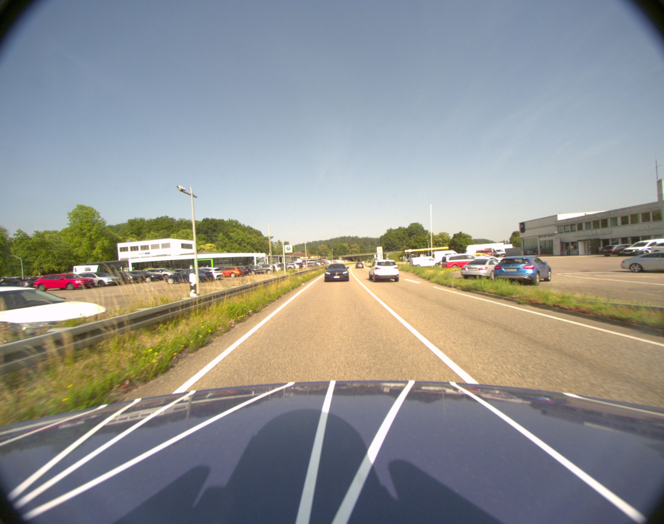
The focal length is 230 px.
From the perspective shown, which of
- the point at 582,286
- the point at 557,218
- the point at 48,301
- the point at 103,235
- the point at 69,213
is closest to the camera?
the point at 48,301

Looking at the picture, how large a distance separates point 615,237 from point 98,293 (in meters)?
62.2

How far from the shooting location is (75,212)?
6150 centimetres

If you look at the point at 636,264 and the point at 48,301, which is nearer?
the point at 48,301

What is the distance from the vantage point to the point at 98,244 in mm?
64131

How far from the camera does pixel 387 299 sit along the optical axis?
10170mm

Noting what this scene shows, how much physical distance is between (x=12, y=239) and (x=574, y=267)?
108m

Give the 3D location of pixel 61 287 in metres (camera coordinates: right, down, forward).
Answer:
(-24.87, 2.10, 21.30)

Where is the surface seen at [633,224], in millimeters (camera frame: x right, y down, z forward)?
(41155, -5526, 31966)

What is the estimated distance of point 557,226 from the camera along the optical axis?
43.7 metres

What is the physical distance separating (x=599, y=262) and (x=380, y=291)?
95.9ft

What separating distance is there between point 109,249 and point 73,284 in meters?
64.1

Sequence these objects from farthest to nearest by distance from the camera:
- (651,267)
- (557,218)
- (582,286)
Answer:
(557,218) > (651,267) > (582,286)

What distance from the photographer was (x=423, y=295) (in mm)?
10835

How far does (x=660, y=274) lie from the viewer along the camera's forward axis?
14751 mm

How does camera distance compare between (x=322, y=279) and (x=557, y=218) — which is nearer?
(x=322, y=279)

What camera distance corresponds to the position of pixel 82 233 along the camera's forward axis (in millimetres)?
62750

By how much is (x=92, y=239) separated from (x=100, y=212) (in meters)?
7.87

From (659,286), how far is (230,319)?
17678mm

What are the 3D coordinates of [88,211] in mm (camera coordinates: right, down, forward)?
(-65911, -14258, 62732)

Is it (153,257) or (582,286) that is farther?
(153,257)

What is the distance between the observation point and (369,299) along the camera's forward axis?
1003 centimetres

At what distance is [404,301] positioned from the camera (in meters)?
9.68
